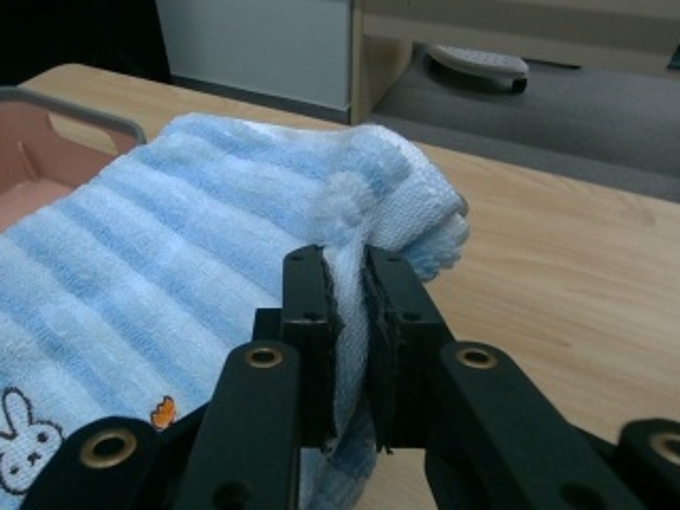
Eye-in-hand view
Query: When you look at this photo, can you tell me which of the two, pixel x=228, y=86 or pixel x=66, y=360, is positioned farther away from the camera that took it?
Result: Pixel x=228, y=86
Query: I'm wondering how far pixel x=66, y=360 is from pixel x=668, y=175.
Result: 5.4 feet
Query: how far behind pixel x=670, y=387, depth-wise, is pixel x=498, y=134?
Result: 4.2 feet
